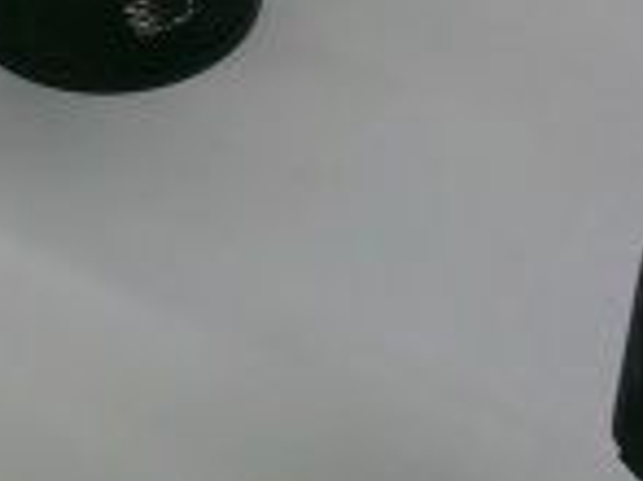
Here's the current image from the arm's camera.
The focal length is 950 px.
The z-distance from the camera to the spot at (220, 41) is 244 millimetres.
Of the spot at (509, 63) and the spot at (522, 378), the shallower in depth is the spot at (522, 378).
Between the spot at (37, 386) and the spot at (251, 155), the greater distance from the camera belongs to the spot at (251, 155).
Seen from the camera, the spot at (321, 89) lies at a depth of 245 millimetres.
